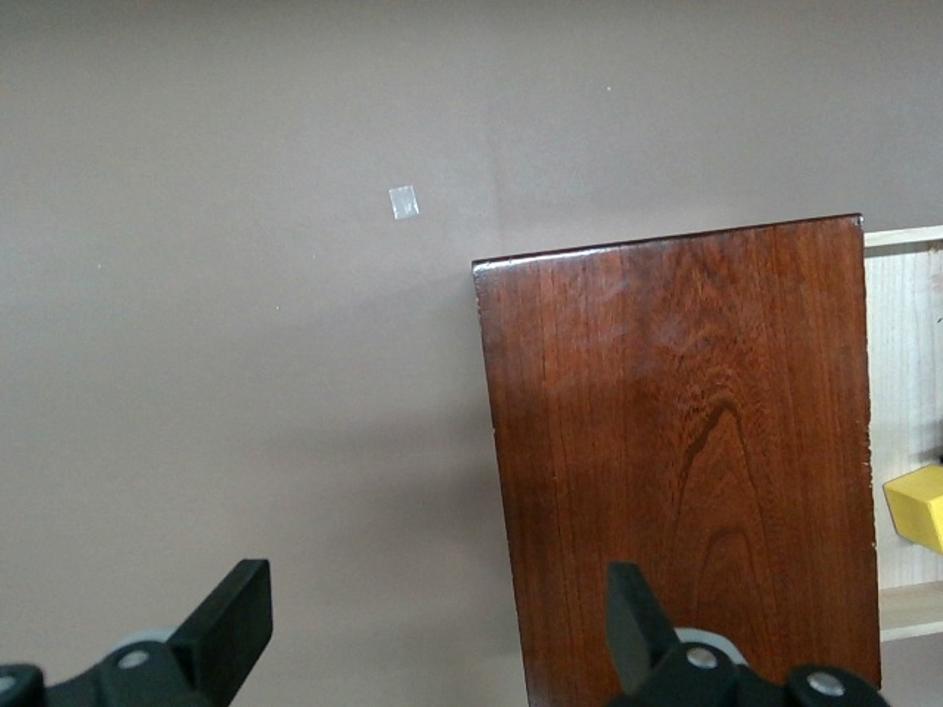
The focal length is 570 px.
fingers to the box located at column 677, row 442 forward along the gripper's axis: 21.9 centimeters.
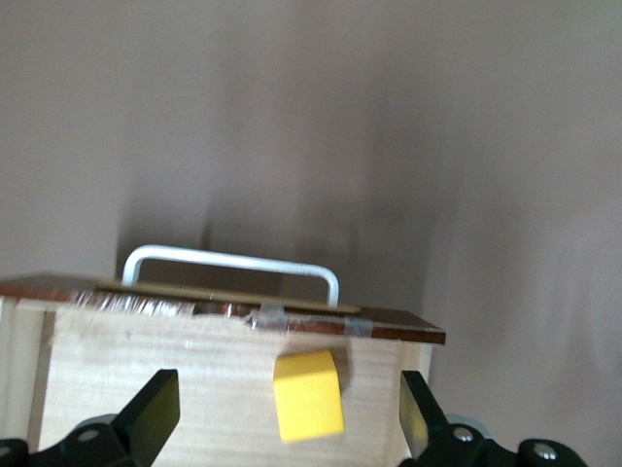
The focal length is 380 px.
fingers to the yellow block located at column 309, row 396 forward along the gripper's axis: 11.9 centimeters.
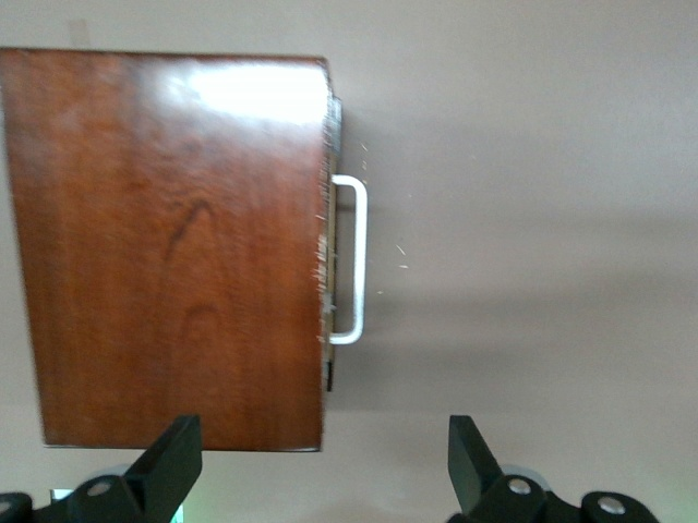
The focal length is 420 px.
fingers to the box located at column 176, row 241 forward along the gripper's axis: 19.4 centimeters.
